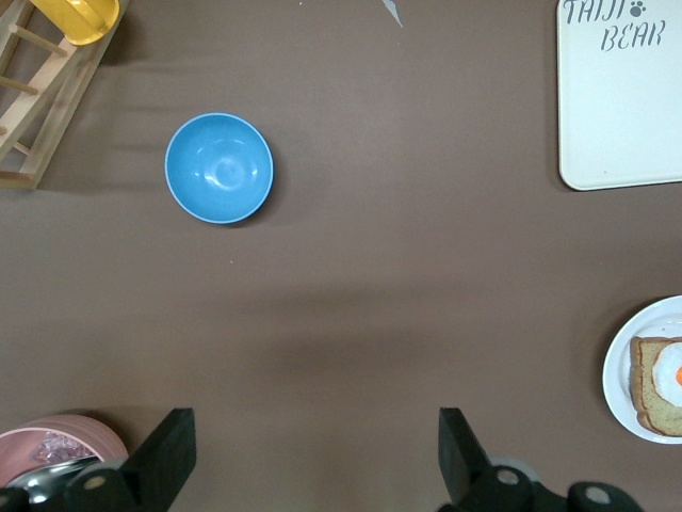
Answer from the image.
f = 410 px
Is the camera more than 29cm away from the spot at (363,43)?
Yes.
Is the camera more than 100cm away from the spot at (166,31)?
No.
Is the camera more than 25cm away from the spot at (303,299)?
Yes.
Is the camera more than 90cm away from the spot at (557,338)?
No.
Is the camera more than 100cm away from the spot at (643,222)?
No.
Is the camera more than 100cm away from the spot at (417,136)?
No.
